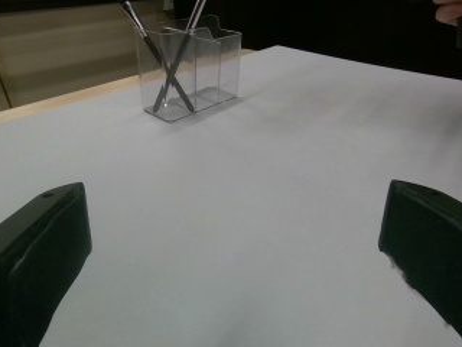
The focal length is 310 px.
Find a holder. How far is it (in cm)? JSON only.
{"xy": [189, 75], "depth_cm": 36.3}
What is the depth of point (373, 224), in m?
0.23
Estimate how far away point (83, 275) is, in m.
0.20
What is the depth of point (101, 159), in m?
0.31
